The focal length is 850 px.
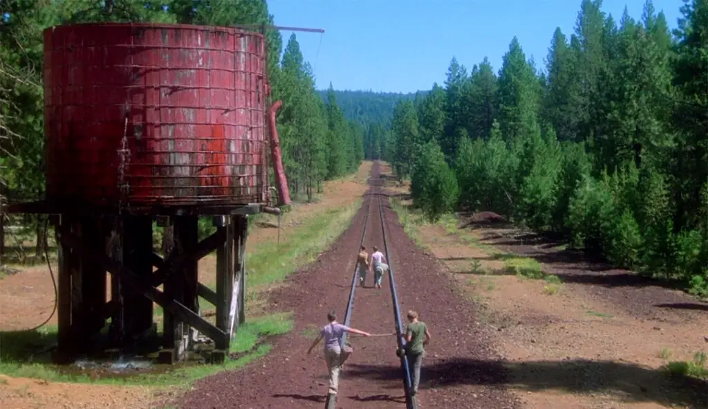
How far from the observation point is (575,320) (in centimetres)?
1850

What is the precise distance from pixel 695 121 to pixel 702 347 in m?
10.0

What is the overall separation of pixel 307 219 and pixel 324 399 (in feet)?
172

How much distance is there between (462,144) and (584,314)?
189ft

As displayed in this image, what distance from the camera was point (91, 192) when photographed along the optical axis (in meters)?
14.4

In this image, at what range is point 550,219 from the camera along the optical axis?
1640 inches

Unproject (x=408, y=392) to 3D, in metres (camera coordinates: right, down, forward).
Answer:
(0.70, 2.42, 10.95)

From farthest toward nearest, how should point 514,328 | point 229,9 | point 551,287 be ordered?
1. point 229,9
2. point 551,287
3. point 514,328

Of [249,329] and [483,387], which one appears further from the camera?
[249,329]

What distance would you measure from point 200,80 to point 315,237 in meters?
30.8

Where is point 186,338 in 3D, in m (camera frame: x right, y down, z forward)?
(-3.15, 2.52, 15.95)

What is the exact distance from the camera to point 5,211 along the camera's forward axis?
15773 mm

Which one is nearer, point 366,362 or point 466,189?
point 366,362

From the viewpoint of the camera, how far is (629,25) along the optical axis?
240ft

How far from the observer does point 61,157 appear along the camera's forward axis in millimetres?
14688

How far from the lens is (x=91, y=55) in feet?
47.0

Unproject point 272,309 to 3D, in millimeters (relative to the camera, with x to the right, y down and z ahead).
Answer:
(-1926, 2492, 20141)

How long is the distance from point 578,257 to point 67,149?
24.0 m

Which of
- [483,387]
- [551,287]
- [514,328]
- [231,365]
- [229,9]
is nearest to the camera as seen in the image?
[483,387]

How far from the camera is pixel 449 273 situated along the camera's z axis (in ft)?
91.2

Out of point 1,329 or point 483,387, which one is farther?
point 1,329

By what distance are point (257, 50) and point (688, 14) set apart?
15.1m

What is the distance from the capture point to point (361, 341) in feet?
50.3
